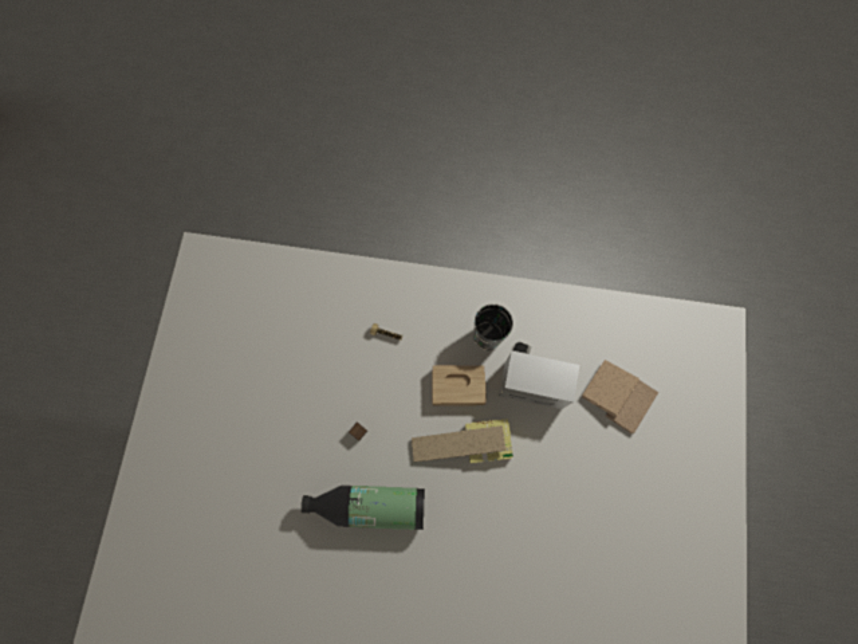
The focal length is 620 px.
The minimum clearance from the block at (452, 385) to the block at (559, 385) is 2.8 cm.
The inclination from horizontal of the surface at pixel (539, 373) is 0 deg.
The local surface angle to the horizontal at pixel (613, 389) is 14 deg.
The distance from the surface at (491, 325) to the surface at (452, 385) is 14.6 cm.
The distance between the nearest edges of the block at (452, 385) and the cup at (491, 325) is 3.4 cm.
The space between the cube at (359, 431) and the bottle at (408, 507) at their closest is 7.9 cm.
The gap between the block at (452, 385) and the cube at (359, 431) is 12.8 cm.
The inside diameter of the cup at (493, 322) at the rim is 6.7 cm.
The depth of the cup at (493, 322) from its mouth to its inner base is 9.8 cm.
